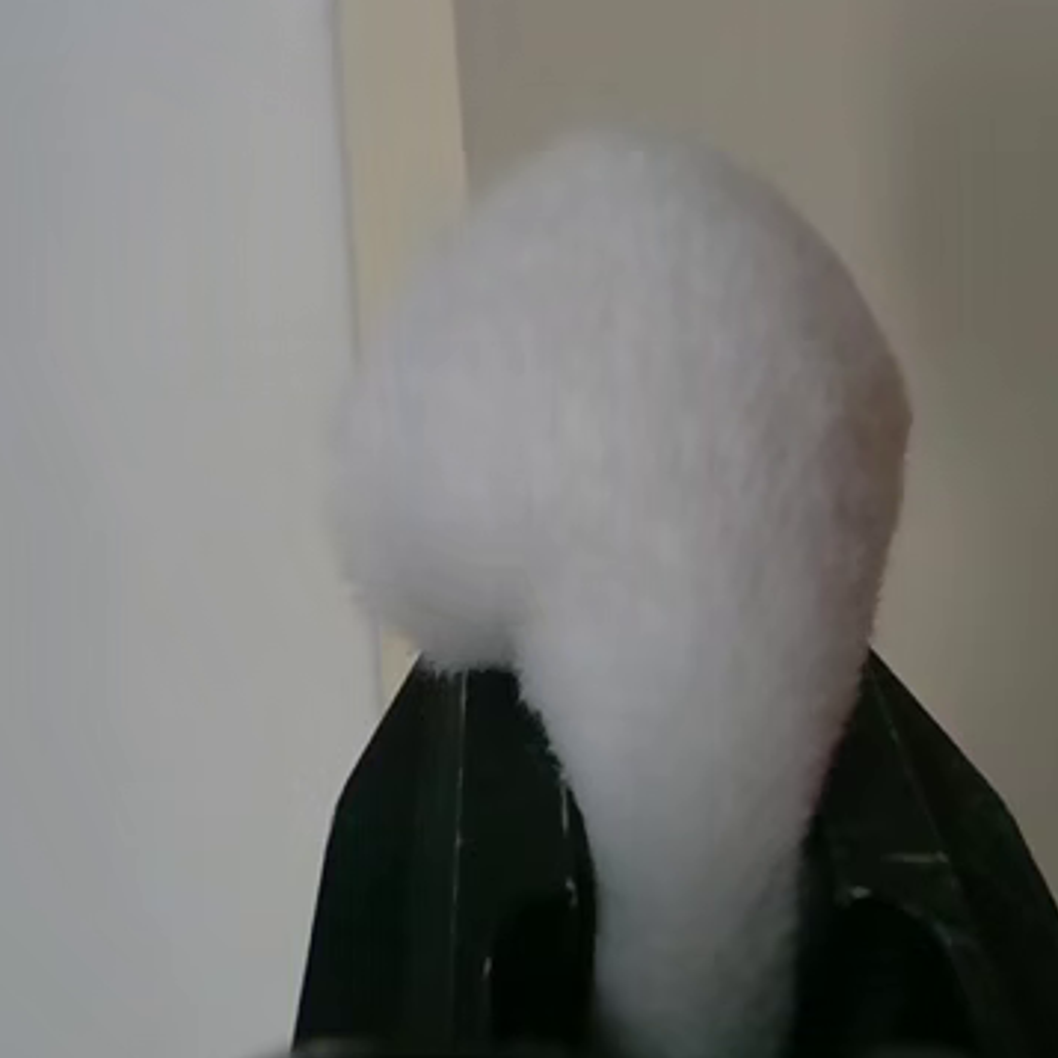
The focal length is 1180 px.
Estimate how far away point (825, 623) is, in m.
0.062
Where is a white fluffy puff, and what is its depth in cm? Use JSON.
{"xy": [620, 446], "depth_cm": 5.9}
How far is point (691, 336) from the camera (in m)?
0.061
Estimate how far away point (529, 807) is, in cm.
6.2
